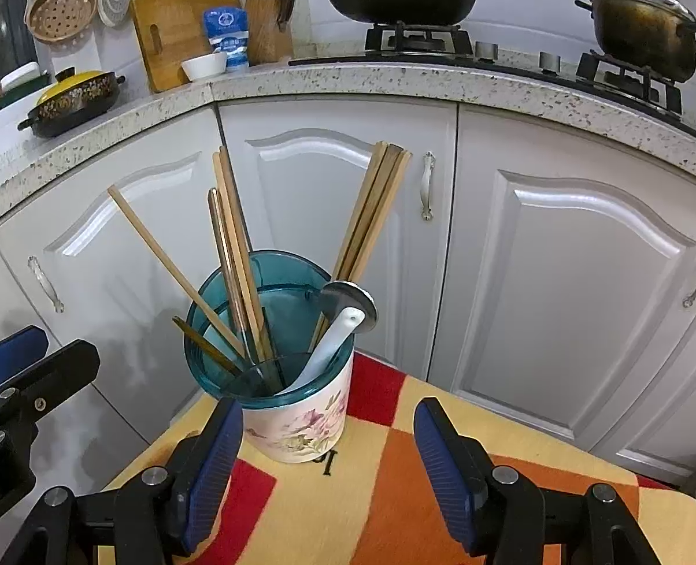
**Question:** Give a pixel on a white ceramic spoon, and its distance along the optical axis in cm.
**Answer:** (333,339), 22.5 centimeters

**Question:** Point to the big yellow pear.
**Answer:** no big yellow pear in this image

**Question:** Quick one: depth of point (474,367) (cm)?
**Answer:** 67.6

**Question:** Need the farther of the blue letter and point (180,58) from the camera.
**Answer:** blue letter not visible

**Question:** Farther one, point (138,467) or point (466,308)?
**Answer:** point (466,308)

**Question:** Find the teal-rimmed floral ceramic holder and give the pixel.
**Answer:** (303,420)

